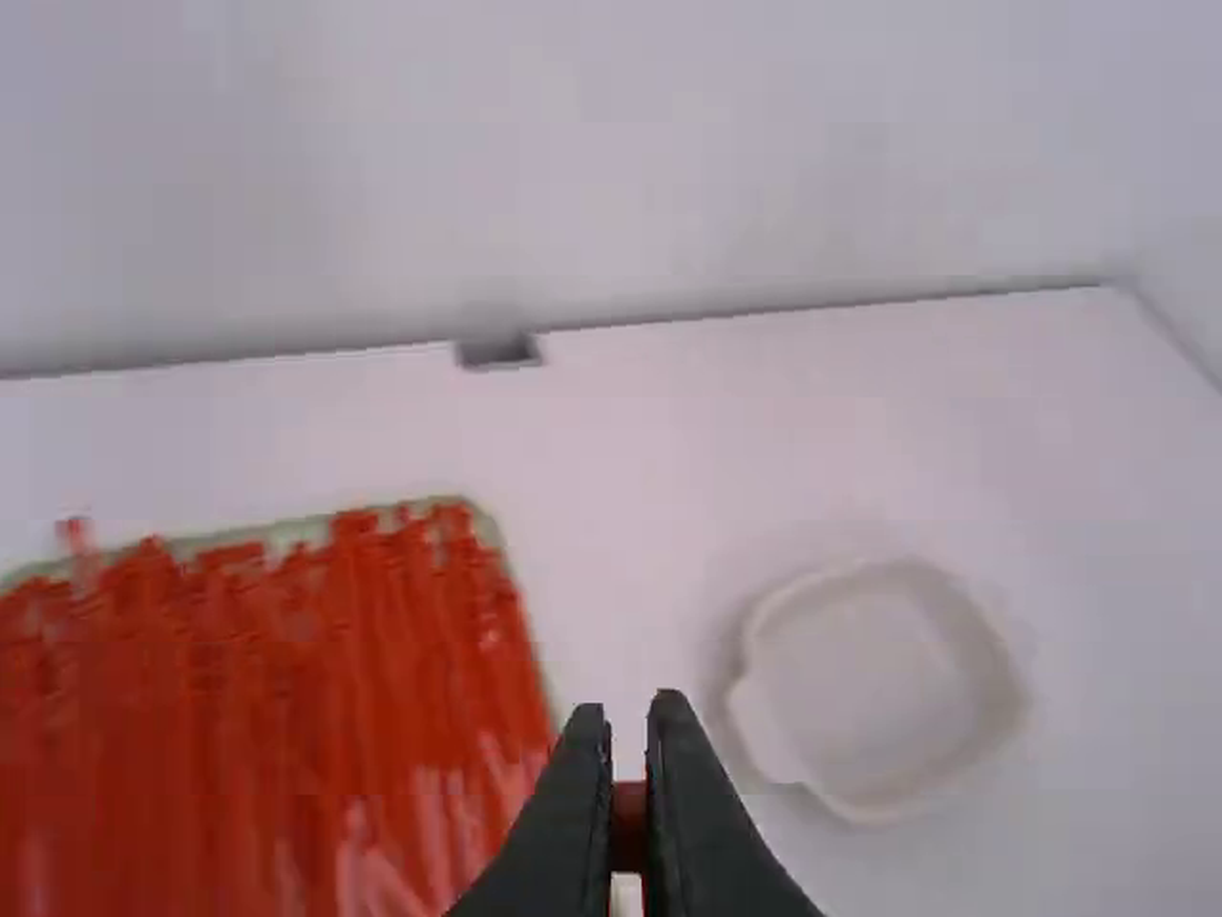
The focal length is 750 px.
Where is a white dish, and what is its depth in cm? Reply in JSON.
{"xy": [869, 679], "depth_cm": 49.1}
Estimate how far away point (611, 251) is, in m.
0.562
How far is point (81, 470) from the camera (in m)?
0.413
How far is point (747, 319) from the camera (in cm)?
66.1
